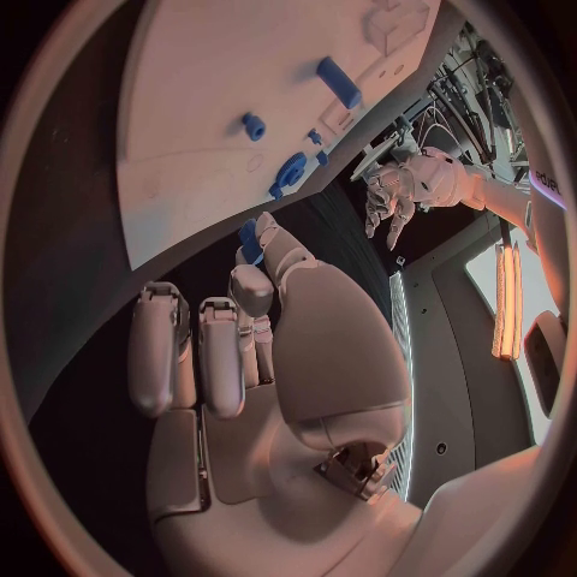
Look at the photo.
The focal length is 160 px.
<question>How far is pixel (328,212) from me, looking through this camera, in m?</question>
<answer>about 1.68 m</answer>
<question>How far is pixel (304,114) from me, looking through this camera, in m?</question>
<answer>about 0.14 m</answer>
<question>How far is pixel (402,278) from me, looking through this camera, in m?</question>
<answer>about 2.47 m</answer>
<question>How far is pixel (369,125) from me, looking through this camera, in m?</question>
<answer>about 0.33 m</answer>
